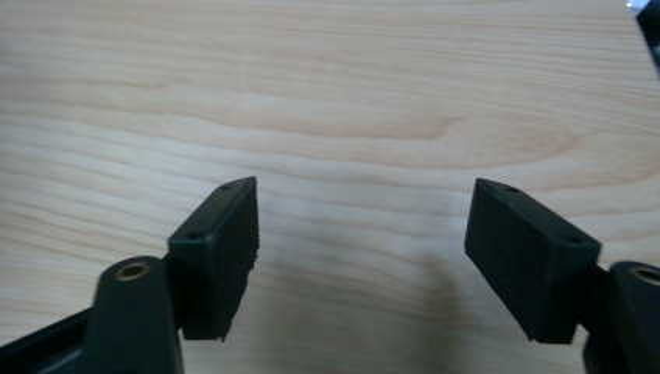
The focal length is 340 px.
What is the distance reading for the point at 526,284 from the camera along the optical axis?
72 millimetres

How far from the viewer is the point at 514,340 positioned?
10.4 centimetres

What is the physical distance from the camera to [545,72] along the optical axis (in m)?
0.16

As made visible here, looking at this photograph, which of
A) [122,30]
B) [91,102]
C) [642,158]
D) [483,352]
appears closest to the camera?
[483,352]

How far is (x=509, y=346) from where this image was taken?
103mm

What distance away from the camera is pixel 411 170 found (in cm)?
13.4

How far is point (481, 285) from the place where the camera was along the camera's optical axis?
112mm

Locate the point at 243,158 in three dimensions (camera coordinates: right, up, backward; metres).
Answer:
(-0.035, 0.012, -0.138)

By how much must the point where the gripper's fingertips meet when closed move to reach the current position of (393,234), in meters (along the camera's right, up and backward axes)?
(0.014, -0.009, -0.009)

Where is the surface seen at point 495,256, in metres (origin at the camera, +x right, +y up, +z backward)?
(0.042, -0.017, -0.084)

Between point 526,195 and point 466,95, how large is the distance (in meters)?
0.08

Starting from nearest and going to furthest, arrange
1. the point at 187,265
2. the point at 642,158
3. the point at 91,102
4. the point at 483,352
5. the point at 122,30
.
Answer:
1. the point at 187,265
2. the point at 483,352
3. the point at 642,158
4. the point at 91,102
5. the point at 122,30

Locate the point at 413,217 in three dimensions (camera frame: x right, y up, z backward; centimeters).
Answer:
(3.1, -1.1, -12.4)

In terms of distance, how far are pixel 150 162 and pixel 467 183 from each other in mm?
128

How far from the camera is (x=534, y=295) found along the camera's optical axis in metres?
0.07

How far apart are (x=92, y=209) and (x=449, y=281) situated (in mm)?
134

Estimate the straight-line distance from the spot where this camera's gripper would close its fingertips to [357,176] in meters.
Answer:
0.02

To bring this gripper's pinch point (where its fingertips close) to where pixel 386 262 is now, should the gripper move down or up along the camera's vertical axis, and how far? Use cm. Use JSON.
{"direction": "down", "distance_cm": 1.8}

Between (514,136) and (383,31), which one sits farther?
(383,31)

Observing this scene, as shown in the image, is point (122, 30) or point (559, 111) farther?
point (122, 30)

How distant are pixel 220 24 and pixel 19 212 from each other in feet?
0.41

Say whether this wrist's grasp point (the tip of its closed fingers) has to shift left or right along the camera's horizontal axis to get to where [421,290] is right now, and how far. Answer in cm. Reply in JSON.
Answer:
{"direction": "right", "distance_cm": 2.2}

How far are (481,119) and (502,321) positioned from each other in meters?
0.08

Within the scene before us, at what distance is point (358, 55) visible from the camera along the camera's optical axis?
0.17 m

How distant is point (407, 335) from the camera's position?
105mm

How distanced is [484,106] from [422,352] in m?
0.11
